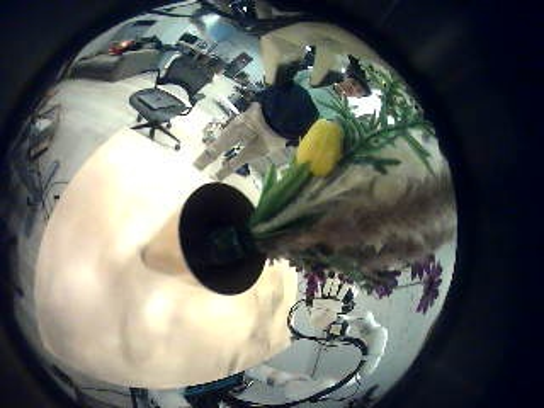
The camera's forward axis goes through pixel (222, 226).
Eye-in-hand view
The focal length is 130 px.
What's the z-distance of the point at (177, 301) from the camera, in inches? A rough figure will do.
Approximately 11in.
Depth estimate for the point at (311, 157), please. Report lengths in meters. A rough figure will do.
Maybe 0.06m.
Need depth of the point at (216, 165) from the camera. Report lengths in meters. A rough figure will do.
Roughly 1.61m from the viewpoint.
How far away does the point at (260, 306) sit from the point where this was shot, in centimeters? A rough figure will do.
The depth is 45cm.
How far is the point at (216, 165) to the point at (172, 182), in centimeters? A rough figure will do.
Somewhere around 144cm.
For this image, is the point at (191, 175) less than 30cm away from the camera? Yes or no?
No.
